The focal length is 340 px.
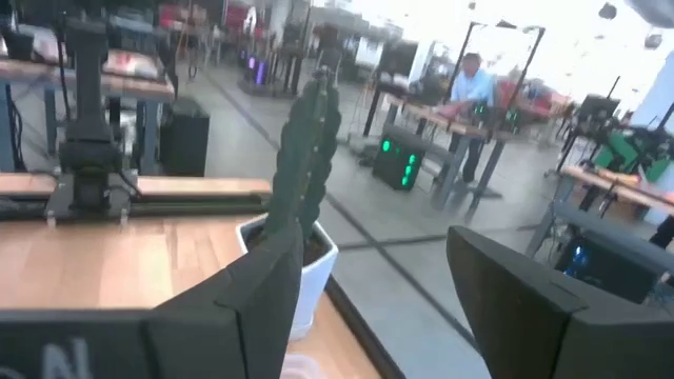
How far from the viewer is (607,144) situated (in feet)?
9.09

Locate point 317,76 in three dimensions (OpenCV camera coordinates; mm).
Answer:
(-20, -128, 391)

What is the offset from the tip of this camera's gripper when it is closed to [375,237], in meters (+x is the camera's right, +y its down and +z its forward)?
(0.296, 0.357, 2.516)

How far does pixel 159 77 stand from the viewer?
1.89 meters

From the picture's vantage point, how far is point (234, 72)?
210.25 inches

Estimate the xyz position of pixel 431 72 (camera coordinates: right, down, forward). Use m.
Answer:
(1.090, -1.319, 3.886)

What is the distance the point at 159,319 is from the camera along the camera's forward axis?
0.04 metres

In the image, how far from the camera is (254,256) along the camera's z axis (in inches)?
3.17

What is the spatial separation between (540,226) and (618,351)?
3.30m

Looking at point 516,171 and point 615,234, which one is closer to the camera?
point 615,234

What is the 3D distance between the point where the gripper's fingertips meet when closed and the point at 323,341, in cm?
43.1

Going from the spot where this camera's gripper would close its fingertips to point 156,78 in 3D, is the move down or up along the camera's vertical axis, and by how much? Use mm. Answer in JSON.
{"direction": "up", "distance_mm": 617}

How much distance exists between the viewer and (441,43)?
4056 millimetres

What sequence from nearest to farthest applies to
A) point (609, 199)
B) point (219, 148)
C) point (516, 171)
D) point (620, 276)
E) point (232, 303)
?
point (232, 303) < point (620, 276) < point (609, 199) < point (219, 148) < point (516, 171)

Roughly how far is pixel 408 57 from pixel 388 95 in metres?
0.48

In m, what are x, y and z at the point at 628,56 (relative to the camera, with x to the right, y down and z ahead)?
(3.309, -1.489, 3.840)

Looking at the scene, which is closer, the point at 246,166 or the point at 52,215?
the point at 52,215

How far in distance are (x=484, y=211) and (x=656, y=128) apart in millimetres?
1617

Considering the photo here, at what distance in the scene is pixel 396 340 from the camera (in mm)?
1694

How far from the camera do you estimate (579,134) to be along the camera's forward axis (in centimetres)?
381.3

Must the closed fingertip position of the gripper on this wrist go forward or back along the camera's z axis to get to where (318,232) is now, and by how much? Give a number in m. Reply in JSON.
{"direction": "forward", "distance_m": 0.385}

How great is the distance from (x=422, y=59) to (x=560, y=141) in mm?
2247

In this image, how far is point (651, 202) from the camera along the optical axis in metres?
2.15

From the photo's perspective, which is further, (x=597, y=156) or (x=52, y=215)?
(x=597, y=156)

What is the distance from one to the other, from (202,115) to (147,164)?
0.63 m

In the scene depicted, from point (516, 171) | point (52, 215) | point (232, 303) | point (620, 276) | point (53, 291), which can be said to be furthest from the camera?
point (516, 171)

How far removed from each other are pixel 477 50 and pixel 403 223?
215.0 cm
